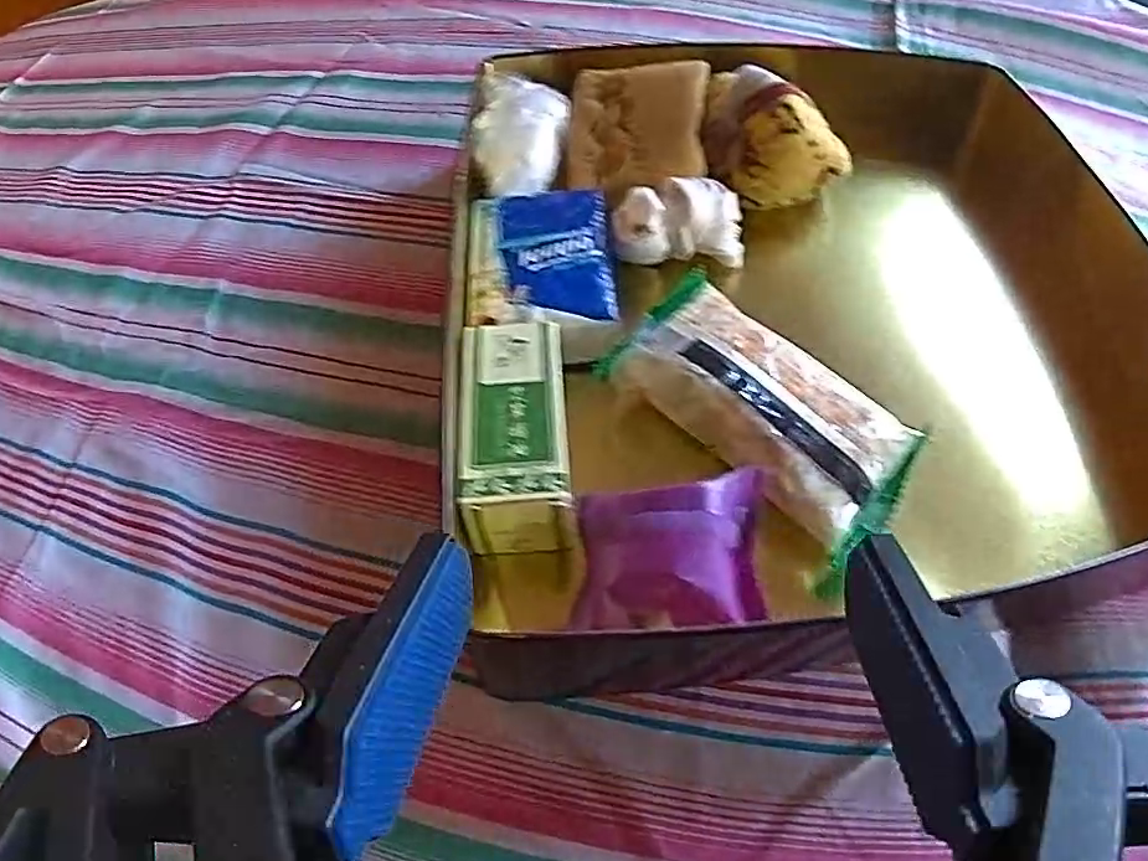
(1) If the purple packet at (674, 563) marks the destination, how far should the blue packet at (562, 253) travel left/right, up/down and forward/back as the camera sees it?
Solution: Right by 3.9 cm / down by 9.1 cm / back by 8.7 cm
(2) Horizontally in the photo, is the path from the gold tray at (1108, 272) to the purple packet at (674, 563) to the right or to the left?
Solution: Left
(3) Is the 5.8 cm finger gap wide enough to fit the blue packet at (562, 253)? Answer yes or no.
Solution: Yes
